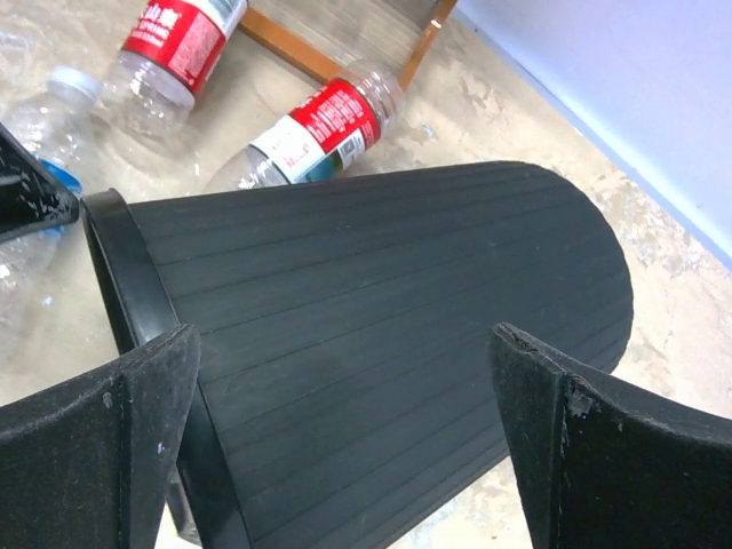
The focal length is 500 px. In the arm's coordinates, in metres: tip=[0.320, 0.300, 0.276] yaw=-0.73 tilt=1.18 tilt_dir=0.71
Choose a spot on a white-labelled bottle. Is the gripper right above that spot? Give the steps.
White-labelled bottle: pixel (312, 143)
Spot straight below the gripper: (247, 382)
Offset right in the picture ≈ 0.032 m
Offset up in the picture ≈ 0.171 m
Picture right, in the arm's axes = (cos(yaw), sin(yaw)) = (cos(-0.73), sin(-0.73)) = (0.745, -0.667)
Picture up, in the arm's axes = (-sin(yaw), cos(yaw)) = (0.667, 0.745)
Move = offset right × picture right + offset up × picture up = 0.032 × (0.745, -0.667) + 0.171 × (0.667, 0.745) = (0.138, 0.106) m
Target = tip + move = (0.320, 0.300) + (0.138, 0.106) = (0.458, 0.406) m
Length of the move = √(0.138² + 0.106²) = 0.174 m
Lined up (within 0.02 m)? 0.174 ≥ 0.02, so no
